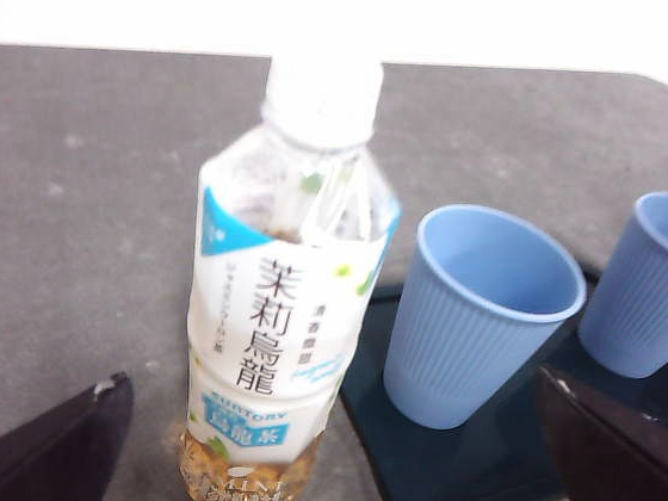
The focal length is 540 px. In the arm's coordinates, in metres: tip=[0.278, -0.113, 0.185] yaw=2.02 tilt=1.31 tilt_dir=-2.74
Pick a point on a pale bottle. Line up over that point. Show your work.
Pale bottle: pixel (285, 315)
Where the gripper would land: below the picture
Offset right in the picture ≈ -0.014 m
Offset up in the picture ≈ 0.040 m
Picture right, in the arm's axes = (cos(yaw), sin(yaw)) = (cos(2.02), sin(2.02)) = (-0.434, 0.901)
Picture up, in the arm's axes = (-sin(yaw), cos(yaw)) = (-0.901, -0.434)
Move = offset right × picture right + offset up × picture up = -0.014 × (-0.434, 0.901) + 0.040 × (-0.901, -0.434) = (-0.030, -0.030) m
Goal = tip + move = (0.278, -0.113) + (-0.030, -0.030) = (0.248, -0.143) m
Length of the move = √((-0.030)² + (-0.030)²) = 0.042 m
Lined up before the move (within 0.02 m)? 0.042 ≥ 0.02, so no
